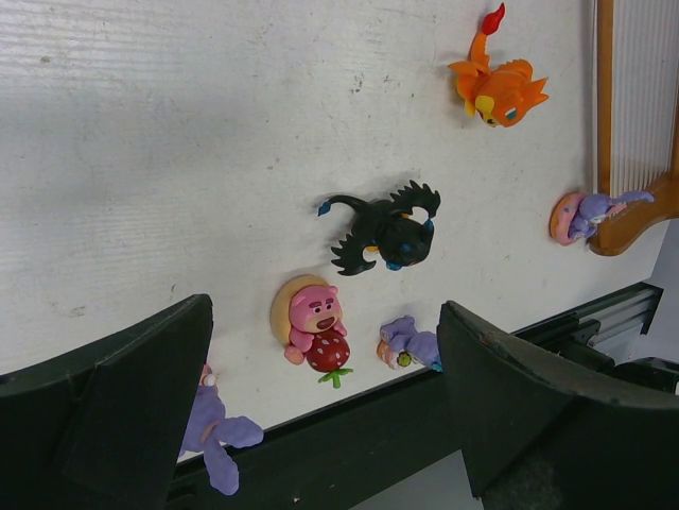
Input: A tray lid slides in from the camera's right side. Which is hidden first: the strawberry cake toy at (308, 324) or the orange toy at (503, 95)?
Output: The orange toy.
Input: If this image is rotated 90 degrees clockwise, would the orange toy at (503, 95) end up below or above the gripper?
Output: Below.
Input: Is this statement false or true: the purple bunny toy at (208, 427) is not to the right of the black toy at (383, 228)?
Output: True.
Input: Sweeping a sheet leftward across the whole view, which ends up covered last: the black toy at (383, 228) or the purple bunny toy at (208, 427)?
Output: The purple bunny toy.
